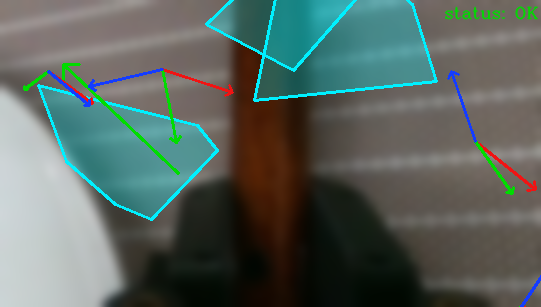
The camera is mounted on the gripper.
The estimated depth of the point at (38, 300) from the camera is 11.6 centimeters.
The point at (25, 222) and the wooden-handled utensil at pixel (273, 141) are 7.0 centimeters apart.
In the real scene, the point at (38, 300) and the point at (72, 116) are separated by 4.9 centimeters, point to point.
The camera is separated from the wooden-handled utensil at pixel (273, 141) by 8.9 centimeters.
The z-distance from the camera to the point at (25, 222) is 12.2 centimeters.
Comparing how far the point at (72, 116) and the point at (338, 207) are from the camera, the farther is the point at (72, 116).
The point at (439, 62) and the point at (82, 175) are 8.0 centimeters apart.
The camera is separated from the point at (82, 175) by 11.1 centimeters.
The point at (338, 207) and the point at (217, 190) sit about 2.2 centimeters from each other.
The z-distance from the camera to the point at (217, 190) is 9.4 centimeters.
